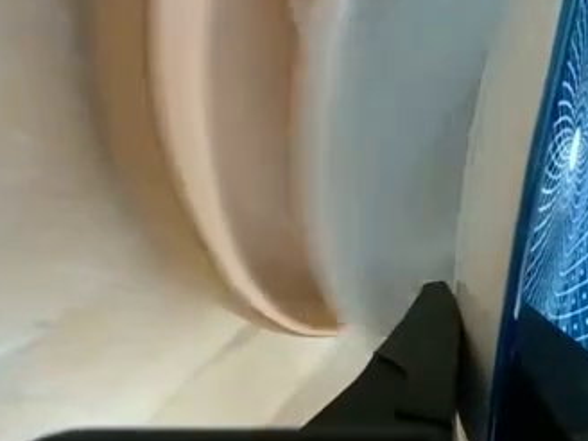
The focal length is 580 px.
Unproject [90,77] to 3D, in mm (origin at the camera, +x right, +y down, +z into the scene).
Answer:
(-44, -32, 137)

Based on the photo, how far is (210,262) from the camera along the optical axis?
17.4 centimetres

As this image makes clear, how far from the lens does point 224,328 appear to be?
19.0 cm

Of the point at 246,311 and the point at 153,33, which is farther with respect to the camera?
the point at 246,311

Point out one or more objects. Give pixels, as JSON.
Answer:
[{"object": "white plate", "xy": [379, 147]}]

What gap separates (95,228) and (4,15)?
1.92 inches

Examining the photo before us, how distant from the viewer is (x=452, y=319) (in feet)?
0.272

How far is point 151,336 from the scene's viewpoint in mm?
167

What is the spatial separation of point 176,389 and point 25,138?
86mm

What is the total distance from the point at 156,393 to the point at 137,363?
1.4 centimetres

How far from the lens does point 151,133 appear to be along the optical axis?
15.1 centimetres

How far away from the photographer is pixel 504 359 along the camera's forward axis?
0.239 feet

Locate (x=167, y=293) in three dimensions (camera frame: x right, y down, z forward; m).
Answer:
(-0.034, 0.020, 0.168)

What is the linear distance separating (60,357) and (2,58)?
67 mm

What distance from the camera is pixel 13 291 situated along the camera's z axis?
0.439ft

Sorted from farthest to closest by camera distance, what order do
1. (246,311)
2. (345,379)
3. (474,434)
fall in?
(345,379) → (246,311) → (474,434)

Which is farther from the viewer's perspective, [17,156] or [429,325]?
[17,156]

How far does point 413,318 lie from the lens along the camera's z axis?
8.4 centimetres
